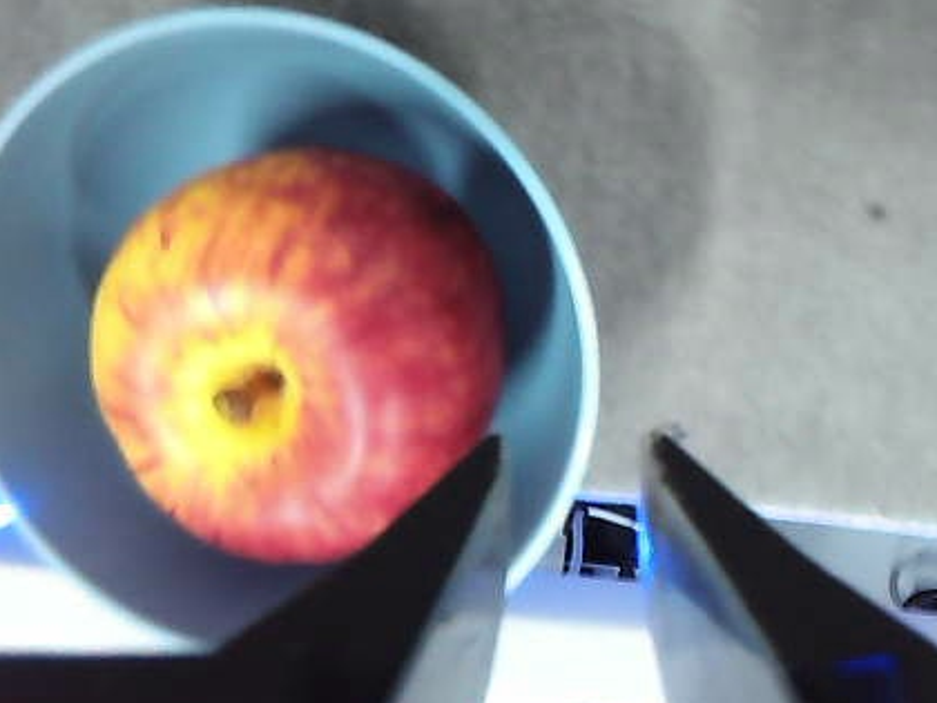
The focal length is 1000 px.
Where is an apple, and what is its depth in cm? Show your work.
Location: (300, 329)
Opposite edges: (144, 486), (449, 196)
Apparent span = sqrt((449 - 144)^2 + (486 - 196)^2) = 421 px
Real span ≈ 7.6 cm
Depth = focal length * real span / apparent span = 1000 * 7.6 / 421 = 18.1 cm
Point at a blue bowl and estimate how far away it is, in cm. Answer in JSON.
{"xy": [179, 94], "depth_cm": 19.8}
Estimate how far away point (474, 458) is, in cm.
11.9
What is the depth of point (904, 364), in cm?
22.5
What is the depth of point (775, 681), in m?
0.079
